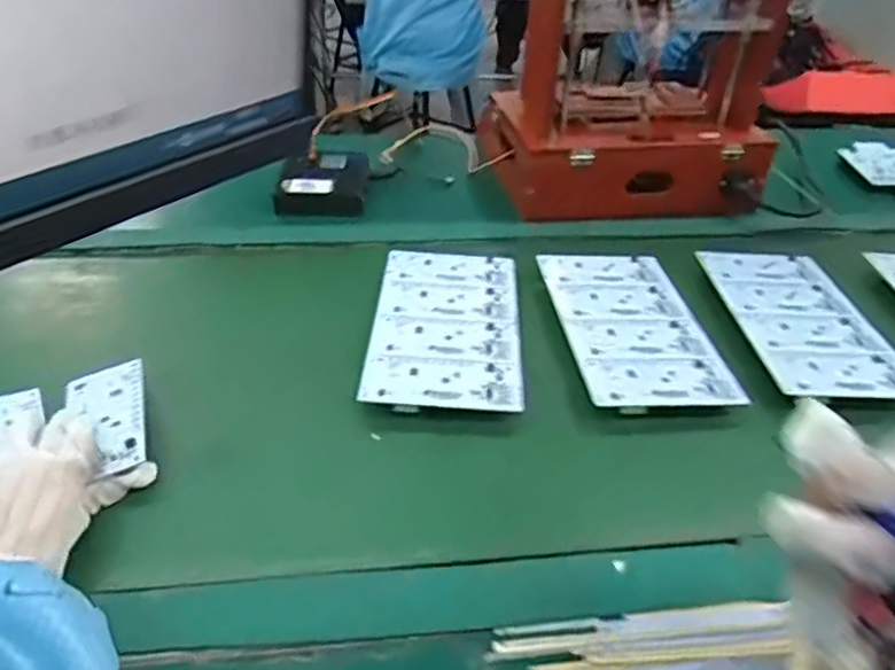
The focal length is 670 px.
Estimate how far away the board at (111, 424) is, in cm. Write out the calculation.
Opposite edges: (108, 367), (107, 475)
Actual size ≈ 7.7 cm
Size in pixels = √((108 - 107)² + (475 - 367)²) = 108 px
Distance from the camera = focal length · actual size / size in pixels = 670 · 7.7 / 108 = 47.8 cm
